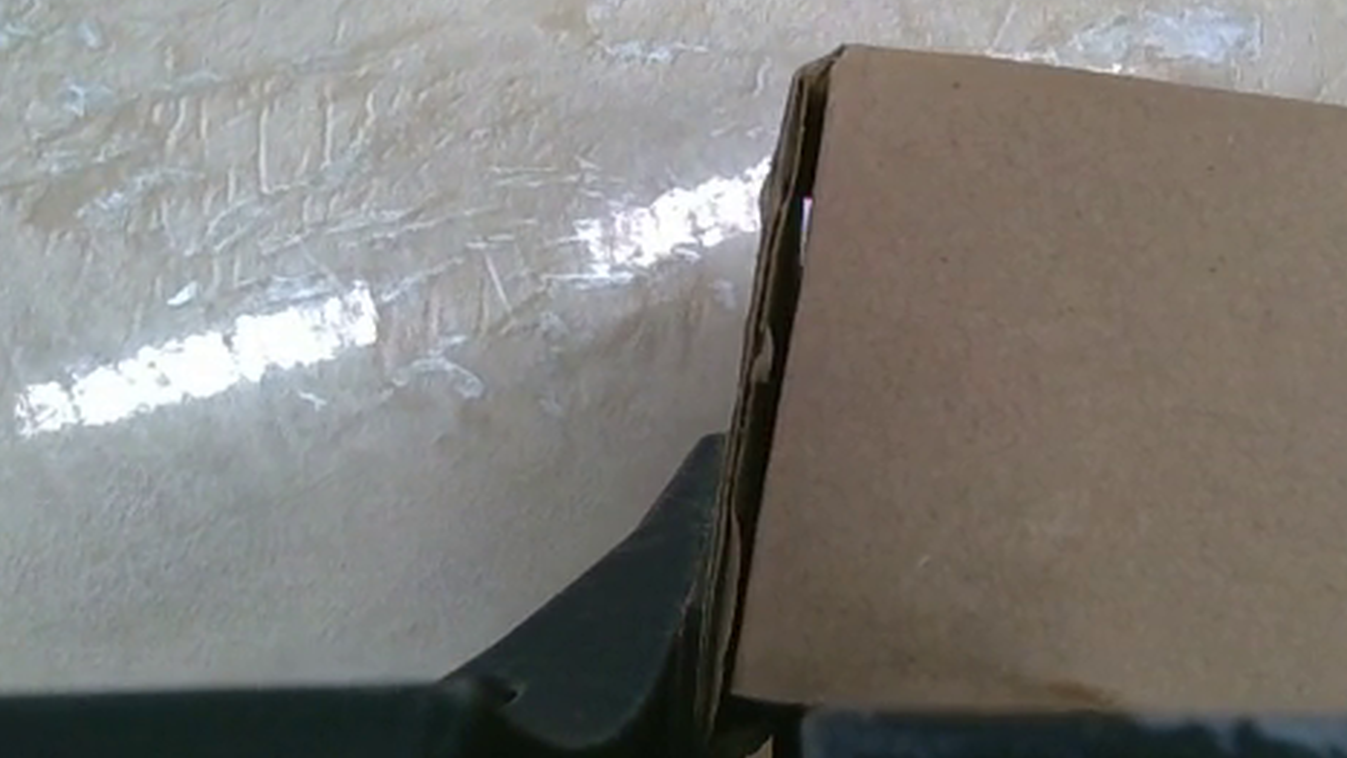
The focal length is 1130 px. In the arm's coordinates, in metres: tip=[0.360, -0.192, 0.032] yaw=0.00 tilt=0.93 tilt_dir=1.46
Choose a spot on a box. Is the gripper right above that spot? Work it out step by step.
Box: at (1163, 394)
Going straight down, the gripper lands at: (768, 473)
Gap right in the picture ≈ 0.018 m
Gap up in the picture ≈ 0.012 m
Picture right, in the arm's axes = (cos(yaw), sin(yaw)) = (cos(0.00), sin(0.00)) = (1.000, 0.000)
Picture up, in the arm's axes = (-sin(yaw), cos(yaw)) = (0.000, 1.000)
Move = gap right × picture right + gap up × picture up = 0.018 × (1.000, 0.000) + 0.012 × (0.000, 1.000) = (0.018, 0.012) m
New position = tip + move = (0.360, -0.192) + (0.018, 0.012) = (0.378, -0.180) m
Distance to move = √(0.018² + 0.012²) = 0.022 m
Lined up (within 0.02 m)? 0.022 ≥ 0.02, so no
